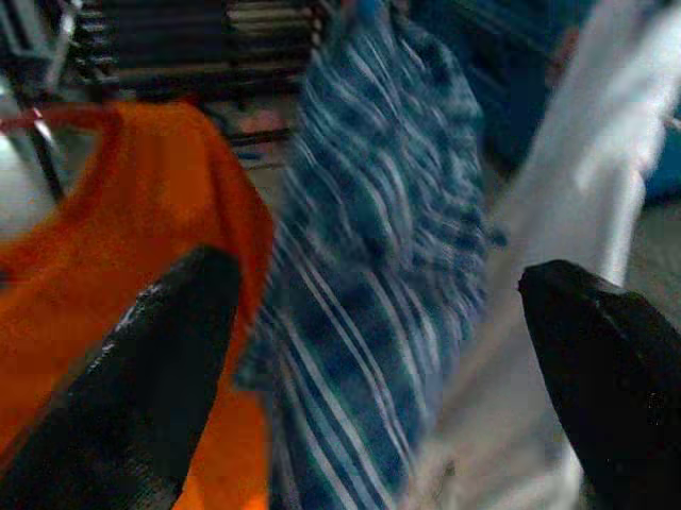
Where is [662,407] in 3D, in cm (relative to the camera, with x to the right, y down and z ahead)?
(4.6, 2.3, 6.2)

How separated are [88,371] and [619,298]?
87 millimetres

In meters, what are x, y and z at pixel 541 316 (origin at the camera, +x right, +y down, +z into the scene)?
(0.043, 0.014, 0.092)

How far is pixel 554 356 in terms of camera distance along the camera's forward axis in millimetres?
87

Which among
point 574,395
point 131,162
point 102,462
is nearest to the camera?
point 102,462

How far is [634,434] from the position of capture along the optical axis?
6.7cm

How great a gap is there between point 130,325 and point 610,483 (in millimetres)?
83

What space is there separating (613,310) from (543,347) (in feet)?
0.075

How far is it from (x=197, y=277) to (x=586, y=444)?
0.257 feet

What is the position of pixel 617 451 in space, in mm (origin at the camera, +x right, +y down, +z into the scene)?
(46, 34, 71)

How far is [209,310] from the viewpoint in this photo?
3.37 inches

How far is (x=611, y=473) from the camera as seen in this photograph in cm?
7.2

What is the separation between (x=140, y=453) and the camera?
0.062 m

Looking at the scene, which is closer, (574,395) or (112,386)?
(112,386)

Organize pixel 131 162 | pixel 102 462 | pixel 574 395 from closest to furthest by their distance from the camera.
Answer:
pixel 102 462 < pixel 574 395 < pixel 131 162

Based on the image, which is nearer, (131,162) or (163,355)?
(163,355)

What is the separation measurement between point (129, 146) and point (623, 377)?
27.2 centimetres

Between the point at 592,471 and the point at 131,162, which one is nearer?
the point at 592,471

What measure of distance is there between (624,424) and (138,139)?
27.8 centimetres

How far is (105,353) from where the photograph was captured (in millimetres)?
63

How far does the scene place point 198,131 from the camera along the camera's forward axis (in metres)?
0.295

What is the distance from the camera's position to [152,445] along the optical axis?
0.064 meters

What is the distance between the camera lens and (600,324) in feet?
0.238
